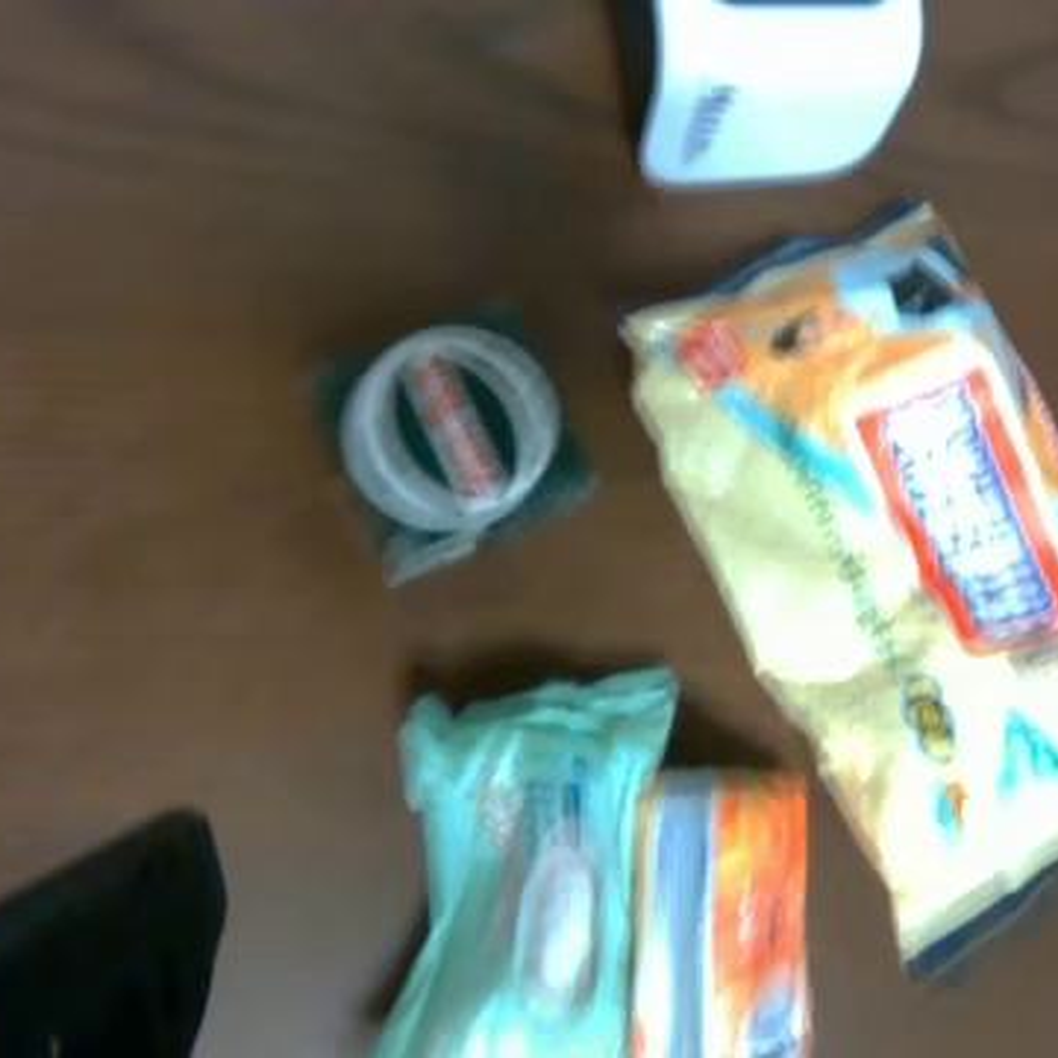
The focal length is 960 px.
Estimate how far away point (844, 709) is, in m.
0.275
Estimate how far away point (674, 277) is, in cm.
32.1
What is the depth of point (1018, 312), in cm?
36.1
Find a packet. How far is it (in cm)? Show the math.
Pixel: (871, 471)
Edges: (766, 260), (1057, 861)
Size in the image = √((1057 − 766)² + (861 − 260)²) = 668 px
Actual size ≈ 19.8 cm
Distance = focal length × actual size ÷ size in the image = 960 × 19.8 ÷ 668 = 28.5 cm
